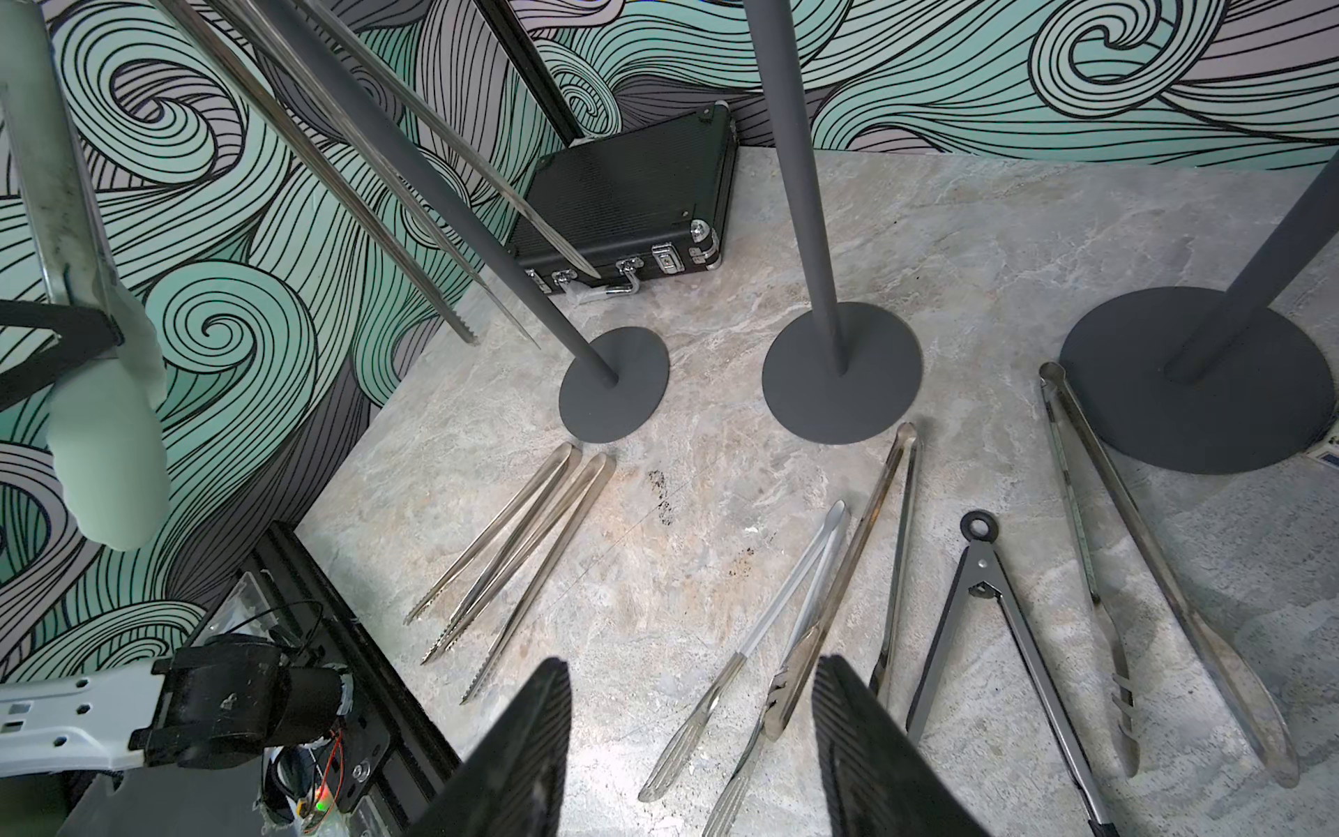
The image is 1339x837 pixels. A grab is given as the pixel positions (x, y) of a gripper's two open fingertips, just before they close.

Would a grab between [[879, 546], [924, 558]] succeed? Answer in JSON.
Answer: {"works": true}

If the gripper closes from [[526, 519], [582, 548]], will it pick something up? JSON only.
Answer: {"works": true}

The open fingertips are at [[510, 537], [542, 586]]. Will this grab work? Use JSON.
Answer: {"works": false, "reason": "slips"}

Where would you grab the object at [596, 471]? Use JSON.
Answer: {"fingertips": [[570, 474], [605, 508]]}

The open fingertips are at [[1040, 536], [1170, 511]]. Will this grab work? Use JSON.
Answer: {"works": true}

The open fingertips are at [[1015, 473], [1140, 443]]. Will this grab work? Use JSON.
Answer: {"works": true}

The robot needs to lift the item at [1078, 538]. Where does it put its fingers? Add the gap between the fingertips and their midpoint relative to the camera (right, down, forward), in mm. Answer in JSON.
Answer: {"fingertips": [[1038, 495], [1139, 476]], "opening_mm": 61, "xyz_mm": [283, 47, 328]}

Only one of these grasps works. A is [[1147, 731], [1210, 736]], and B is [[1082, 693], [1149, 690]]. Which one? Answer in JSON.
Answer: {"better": "B", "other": "misses"}

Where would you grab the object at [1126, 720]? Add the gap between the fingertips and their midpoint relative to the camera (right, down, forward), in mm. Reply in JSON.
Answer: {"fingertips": [[1086, 702], [1152, 695]], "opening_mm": 33, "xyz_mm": [254, 155, 273]}

